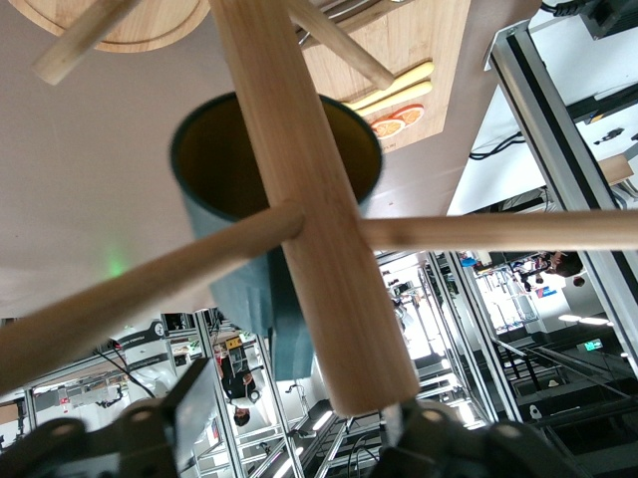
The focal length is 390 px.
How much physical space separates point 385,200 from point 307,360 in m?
0.887

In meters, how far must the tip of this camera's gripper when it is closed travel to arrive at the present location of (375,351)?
0.081

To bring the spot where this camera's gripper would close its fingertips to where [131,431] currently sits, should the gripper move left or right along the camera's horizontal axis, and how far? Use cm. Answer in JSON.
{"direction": "left", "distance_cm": 4.2}

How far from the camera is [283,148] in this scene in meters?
0.107

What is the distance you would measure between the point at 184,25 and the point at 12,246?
49.9cm

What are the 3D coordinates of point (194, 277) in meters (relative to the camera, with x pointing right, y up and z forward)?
(-0.026, -0.007, 0.078)

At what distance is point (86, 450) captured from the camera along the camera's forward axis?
0.102m

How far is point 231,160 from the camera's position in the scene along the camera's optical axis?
0.159 metres

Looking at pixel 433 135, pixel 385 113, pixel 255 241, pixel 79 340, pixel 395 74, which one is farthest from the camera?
pixel 433 135

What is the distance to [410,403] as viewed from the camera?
0.115 m

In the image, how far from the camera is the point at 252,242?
3.54 inches

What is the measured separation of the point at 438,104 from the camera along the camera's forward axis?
55.7 centimetres

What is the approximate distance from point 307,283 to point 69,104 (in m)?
0.371

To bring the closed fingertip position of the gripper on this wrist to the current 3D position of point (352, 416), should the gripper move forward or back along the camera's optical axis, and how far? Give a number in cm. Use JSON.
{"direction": "back", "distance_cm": 6.9}

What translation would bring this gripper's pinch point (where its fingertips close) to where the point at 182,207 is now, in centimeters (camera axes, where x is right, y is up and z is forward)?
(-22.7, 12.3, 49.2)

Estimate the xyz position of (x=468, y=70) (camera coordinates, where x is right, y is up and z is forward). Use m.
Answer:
(0.197, 0.234, 0.518)

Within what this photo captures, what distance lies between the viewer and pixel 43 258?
67.2 centimetres

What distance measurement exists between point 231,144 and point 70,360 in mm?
113

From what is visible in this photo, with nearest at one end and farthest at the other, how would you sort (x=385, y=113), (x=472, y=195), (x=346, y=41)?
(x=346, y=41)
(x=385, y=113)
(x=472, y=195)

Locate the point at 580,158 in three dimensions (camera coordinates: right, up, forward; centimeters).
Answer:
(28.7, 9.4, 42.5)

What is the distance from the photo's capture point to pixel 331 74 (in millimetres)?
413

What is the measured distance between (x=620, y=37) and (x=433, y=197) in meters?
0.603

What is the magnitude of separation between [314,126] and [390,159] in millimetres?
659

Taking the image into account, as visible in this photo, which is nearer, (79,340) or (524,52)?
(79,340)

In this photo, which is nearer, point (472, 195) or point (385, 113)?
point (385, 113)

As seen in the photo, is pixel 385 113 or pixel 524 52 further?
pixel 385 113

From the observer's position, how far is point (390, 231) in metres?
0.102
